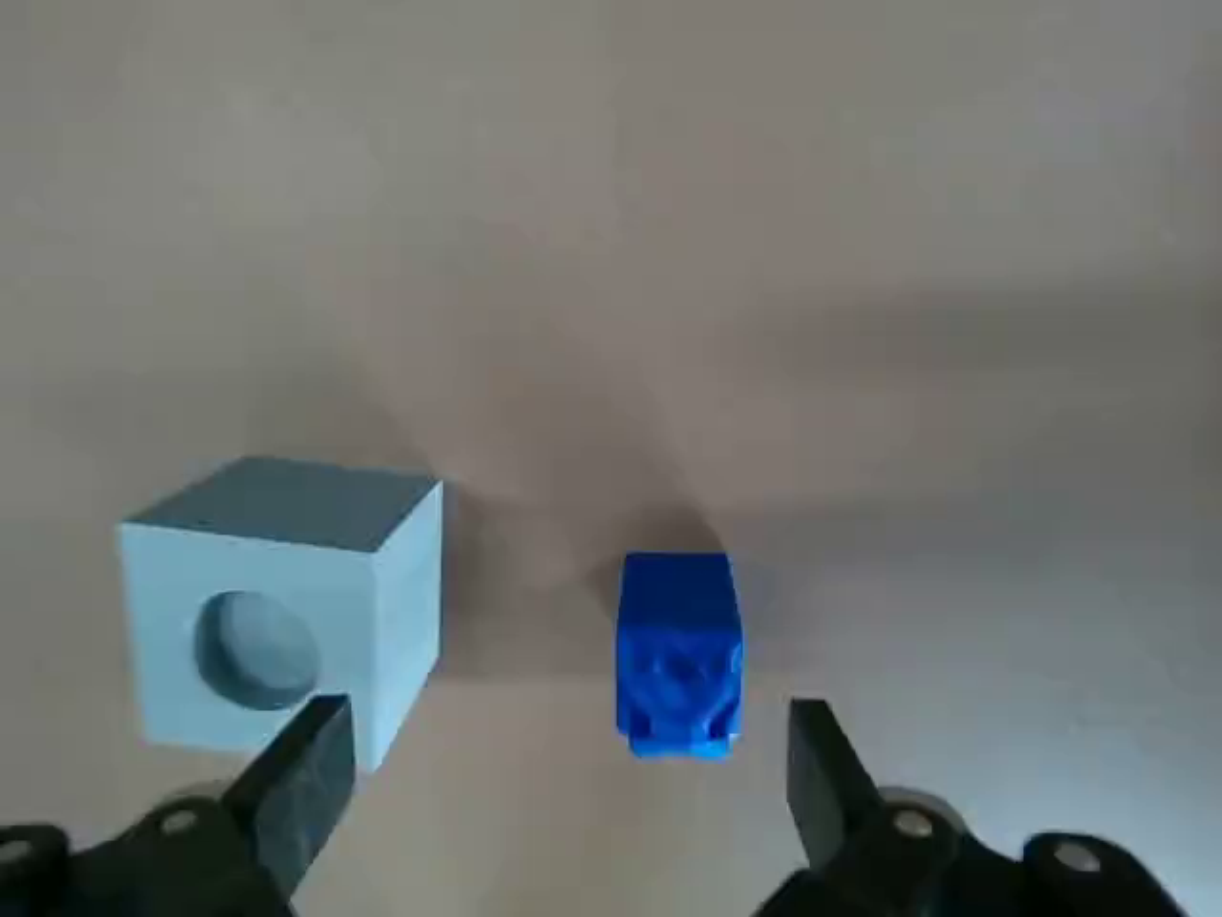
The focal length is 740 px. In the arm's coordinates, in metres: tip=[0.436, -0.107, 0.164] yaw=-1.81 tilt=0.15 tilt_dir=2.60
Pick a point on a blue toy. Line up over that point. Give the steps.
Blue toy: at (680, 625)
Going straight down, the gripper lands at: (619, 482)
Error right in the picture ≈ 0.025 m
Error up in the picture ≈ -0.031 m
Picture right, in the arm's axes = (cos(yaw), sin(yaw)) = (cos(-1.81), sin(-1.81)) = (-0.237, -0.972)
Picture up, in the arm's axes = (-sin(yaw), cos(yaw)) = (0.972, -0.237)
Move = error right × picture right + error up × picture up = 0.025 × (-0.237, -0.972) + (-0.031) × (0.972, -0.237) = (-0.036, -0.017) m
Goal = tip + move = (0.436, -0.107) + (-0.036, -0.017) = (0.400, -0.124) m
Distance to move = √((-0.036)² + (-0.017)²) = 0.040 m
Already lined up (within 0.02 m)? 0.040 ≥ 0.02, so no
